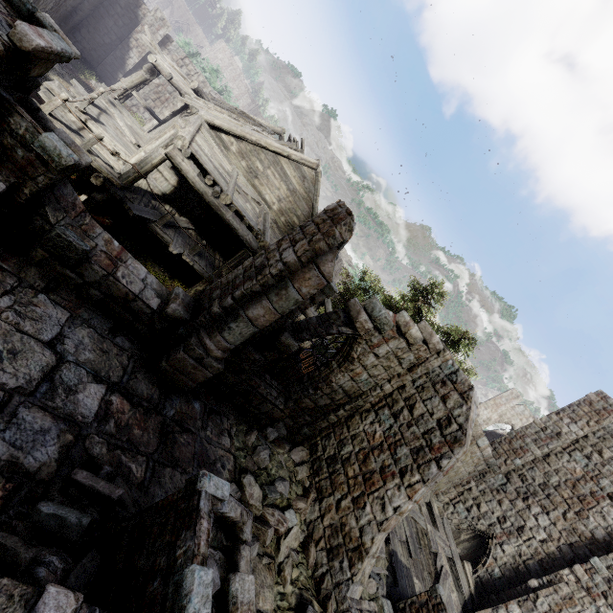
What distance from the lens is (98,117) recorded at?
11.4 m

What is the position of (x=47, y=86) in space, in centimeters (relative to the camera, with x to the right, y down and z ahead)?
(-816, -693, 966)

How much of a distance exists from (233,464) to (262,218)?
959cm

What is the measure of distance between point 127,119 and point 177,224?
646 centimetres

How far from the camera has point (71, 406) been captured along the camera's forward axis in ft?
15.8

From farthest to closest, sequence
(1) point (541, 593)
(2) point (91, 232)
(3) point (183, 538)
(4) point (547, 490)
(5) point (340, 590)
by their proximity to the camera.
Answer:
(4) point (547, 490) > (1) point (541, 593) > (5) point (340, 590) > (2) point (91, 232) > (3) point (183, 538)

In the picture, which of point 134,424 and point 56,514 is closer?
point 56,514

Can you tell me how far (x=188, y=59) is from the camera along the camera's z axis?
23.9 meters

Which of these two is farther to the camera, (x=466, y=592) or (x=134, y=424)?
(x=466, y=592)

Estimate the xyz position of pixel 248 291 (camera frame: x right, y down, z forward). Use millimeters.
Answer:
(-1237, -317, 6543)

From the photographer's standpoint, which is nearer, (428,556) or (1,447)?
(1,447)

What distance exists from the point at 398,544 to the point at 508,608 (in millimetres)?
4529

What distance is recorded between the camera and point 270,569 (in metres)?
6.67

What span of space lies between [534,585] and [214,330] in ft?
51.0

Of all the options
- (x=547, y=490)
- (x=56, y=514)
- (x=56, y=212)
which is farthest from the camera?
(x=547, y=490)

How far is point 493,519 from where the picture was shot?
545 inches

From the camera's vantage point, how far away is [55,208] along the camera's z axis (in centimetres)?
544

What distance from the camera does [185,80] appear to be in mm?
15516

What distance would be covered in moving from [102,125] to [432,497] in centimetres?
2131

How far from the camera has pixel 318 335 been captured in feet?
26.2

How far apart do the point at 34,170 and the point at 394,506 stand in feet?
31.8

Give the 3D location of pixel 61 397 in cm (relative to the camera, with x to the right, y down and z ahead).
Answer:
(-381, 141, 477)

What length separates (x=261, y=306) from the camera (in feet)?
21.4
